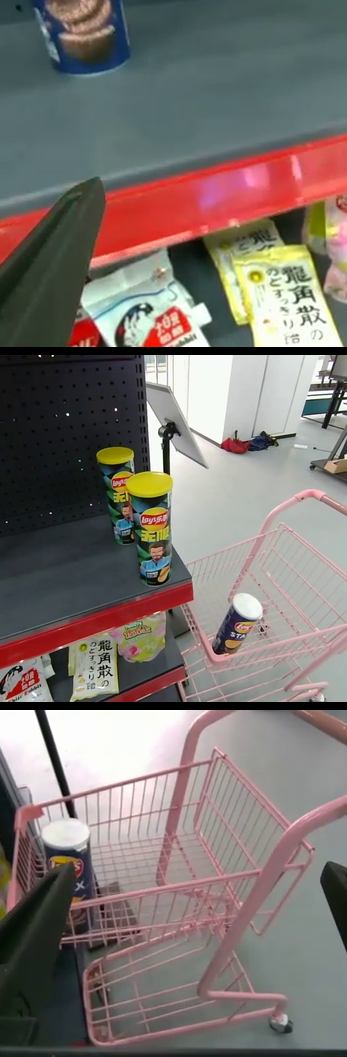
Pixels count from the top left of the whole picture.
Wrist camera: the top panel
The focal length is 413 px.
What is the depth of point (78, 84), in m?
0.326
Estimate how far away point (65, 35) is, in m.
0.315
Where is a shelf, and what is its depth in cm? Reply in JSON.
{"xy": [248, 105], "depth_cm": 29.5}
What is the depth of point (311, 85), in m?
0.316
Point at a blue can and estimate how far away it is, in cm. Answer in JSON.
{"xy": [80, 25], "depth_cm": 30.9}
